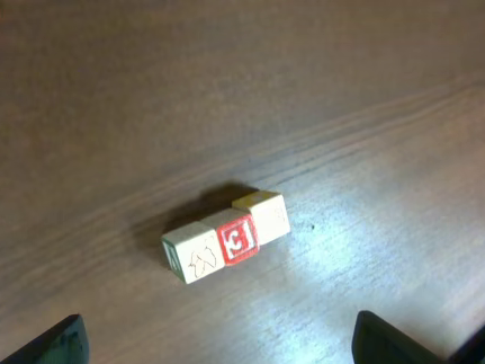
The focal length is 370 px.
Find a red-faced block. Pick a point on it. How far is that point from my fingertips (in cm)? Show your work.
Where the fingertips would meet: at (219, 333), depth ≈ 9.5 cm
Red-faced block: at (233, 223), depth ≈ 25.5 cm
Forward = object depth − fingertip depth = 25.5 − 9.5 = 16.0 cm
Right of the fingertips ≈ 0.8 cm
Down from the fingertips ≈ -2.0 cm
Distance = √(forward² + right² + down²) = √(16.0² + 0.8² + (-2.0)²) = 16.1 cm
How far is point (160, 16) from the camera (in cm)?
24.5
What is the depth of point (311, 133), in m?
0.316
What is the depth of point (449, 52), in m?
0.392
